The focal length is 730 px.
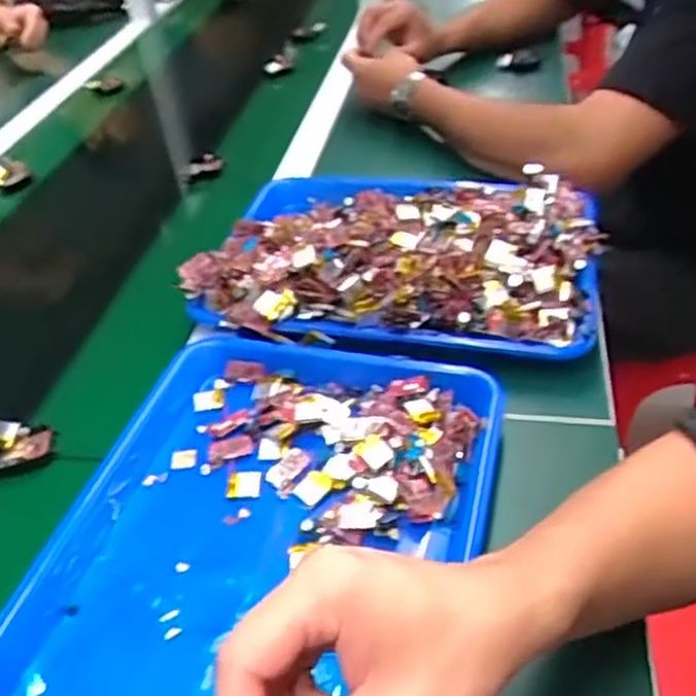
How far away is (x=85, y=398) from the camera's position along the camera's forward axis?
6.171 feet

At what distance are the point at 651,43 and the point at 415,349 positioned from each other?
38.5cm

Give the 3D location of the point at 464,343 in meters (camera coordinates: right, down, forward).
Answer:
(0.087, -0.003, 0.546)

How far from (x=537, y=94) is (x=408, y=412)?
2.359ft

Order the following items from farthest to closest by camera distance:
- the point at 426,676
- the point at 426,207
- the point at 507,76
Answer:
the point at 507,76
the point at 426,207
the point at 426,676

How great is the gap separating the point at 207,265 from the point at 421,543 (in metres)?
0.276

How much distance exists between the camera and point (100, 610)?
16.66 inches

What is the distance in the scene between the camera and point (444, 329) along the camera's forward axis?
21.88 inches

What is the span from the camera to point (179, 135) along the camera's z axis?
138.9cm

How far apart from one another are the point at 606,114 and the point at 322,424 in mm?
420

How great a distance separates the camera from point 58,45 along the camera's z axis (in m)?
1.255

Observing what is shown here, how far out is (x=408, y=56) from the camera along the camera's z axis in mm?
897

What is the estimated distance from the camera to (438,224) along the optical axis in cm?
62.8

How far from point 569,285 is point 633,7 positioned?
53.9 centimetres

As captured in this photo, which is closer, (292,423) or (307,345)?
(292,423)

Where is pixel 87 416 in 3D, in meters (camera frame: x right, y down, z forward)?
(-0.688, 0.180, 1.920)

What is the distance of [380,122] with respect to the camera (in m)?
0.877

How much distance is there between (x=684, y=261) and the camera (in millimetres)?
865

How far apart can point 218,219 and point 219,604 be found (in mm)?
1142

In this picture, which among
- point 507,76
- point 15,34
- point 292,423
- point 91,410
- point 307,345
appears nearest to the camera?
point 292,423

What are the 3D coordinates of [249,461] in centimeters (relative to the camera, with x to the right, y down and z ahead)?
(-6.7, 7.8, 49.9)

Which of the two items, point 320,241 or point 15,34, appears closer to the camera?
point 320,241

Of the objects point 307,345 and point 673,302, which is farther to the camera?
point 673,302
